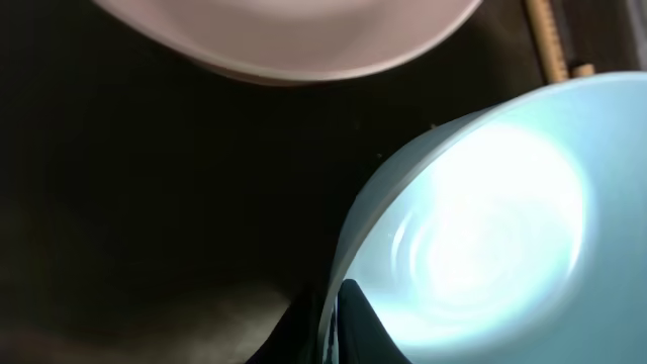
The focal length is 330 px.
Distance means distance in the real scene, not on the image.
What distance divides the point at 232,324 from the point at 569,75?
0.172 metres

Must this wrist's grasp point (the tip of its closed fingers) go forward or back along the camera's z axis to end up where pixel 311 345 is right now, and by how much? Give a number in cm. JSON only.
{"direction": "back", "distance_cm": 2.6}

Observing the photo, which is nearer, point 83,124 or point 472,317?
point 83,124

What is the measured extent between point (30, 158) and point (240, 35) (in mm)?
72

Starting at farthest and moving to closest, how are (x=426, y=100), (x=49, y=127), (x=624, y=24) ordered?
(x=624, y=24)
(x=426, y=100)
(x=49, y=127)

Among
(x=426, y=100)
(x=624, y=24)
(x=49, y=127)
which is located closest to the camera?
(x=49, y=127)

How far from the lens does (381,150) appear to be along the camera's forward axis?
124 millimetres

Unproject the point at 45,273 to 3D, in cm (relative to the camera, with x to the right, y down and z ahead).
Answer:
(-8.3, 2.7, 9.6)

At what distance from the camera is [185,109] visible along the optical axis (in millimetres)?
106

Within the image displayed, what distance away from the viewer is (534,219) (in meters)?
0.132

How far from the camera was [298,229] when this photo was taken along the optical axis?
0.116 meters

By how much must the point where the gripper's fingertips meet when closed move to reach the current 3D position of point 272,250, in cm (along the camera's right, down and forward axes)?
(-1.8, -1.0, 1.8)

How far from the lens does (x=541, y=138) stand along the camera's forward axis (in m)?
0.119

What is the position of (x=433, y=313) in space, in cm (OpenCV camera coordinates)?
(4.2, 5.1, 12.8)

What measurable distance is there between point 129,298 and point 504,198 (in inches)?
5.39

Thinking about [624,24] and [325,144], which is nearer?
[325,144]

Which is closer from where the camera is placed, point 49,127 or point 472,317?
point 49,127

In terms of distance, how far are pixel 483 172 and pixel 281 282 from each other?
8.4 cm

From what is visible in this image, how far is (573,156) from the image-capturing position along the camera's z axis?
12.2 centimetres

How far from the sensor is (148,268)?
4.07 inches

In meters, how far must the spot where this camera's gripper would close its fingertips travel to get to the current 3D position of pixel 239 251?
0.034

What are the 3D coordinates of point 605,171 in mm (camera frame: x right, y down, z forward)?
(104, -4, 121)

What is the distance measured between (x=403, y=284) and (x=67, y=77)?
5.11 inches

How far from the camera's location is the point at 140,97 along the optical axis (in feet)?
0.335

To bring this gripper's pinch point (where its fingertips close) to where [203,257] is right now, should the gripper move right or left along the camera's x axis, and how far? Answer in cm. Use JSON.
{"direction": "left", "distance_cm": 3.9}

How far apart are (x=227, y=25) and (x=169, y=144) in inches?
1.70

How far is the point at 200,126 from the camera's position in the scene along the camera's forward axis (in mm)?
107
